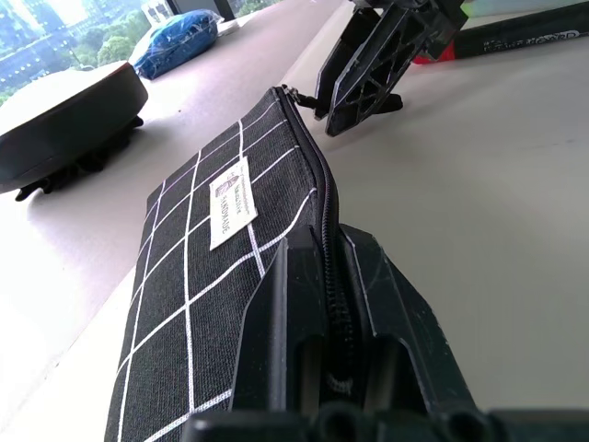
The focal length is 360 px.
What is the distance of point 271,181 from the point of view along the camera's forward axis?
153 mm

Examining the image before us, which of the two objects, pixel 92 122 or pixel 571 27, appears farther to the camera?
pixel 92 122

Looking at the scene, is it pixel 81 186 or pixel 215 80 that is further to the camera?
pixel 215 80

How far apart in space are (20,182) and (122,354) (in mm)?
282

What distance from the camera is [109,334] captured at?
0.637 feet

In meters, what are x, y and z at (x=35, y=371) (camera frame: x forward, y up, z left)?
(0.194, -0.079, 0.139)

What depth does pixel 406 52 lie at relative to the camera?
19.3 centimetres

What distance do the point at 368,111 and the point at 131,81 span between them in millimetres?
298

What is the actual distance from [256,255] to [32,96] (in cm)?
37.4

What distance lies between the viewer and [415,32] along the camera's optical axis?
187 mm

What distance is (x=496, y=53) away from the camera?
0.25 m

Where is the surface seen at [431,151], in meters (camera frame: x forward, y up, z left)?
(0.200, 0.040, -0.075)

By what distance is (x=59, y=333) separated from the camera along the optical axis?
0.690 ft

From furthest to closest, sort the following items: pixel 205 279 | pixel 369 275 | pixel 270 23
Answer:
pixel 270 23 → pixel 205 279 → pixel 369 275

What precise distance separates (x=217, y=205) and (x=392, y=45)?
0.402 feet

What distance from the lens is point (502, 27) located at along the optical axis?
0.738 feet

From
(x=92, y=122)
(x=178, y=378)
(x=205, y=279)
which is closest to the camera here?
(x=178, y=378)

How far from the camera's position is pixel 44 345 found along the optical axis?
20.7 cm

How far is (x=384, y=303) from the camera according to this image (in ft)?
0.22

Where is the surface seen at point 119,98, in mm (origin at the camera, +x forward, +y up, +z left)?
(373, 130, 181)

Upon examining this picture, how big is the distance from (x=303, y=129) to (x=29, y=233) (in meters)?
0.30

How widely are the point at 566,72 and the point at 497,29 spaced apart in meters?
0.05
